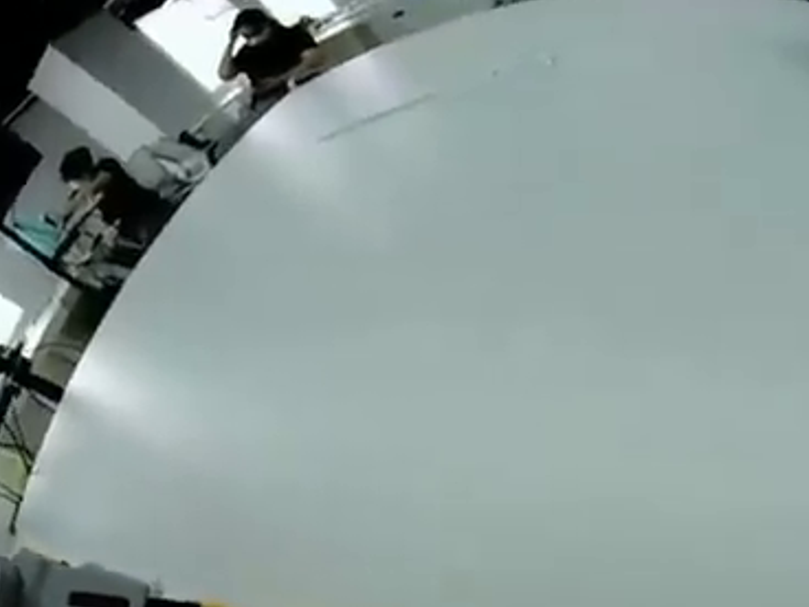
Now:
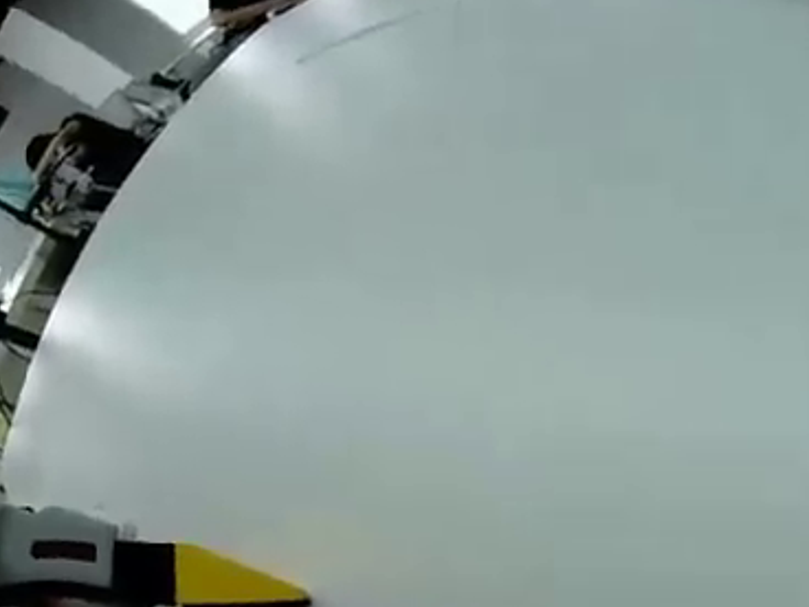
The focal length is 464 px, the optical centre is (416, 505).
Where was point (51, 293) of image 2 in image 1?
[76, 346]
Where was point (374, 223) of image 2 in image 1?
[382, 304]
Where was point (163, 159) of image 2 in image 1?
[189, 225]
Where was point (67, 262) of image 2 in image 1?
[92, 317]
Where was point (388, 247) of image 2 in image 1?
[393, 328]
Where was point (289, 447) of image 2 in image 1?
[299, 514]
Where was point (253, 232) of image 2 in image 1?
[272, 306]
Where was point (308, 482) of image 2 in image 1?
[316, 547]
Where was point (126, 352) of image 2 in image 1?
[149, 414]
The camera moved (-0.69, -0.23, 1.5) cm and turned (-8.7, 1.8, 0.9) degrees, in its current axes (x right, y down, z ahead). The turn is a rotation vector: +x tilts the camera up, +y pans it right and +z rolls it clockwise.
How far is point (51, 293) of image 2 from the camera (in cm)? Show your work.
Same point in image 1: (76, 346)
Lens distortion: too large to triangulate
Depth ≈ 132.3 cm
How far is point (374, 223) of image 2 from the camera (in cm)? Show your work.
Same point in image 1: (382, 304)
Lens distortion: too large to triangulate
Depth ≈ 19.9 cm
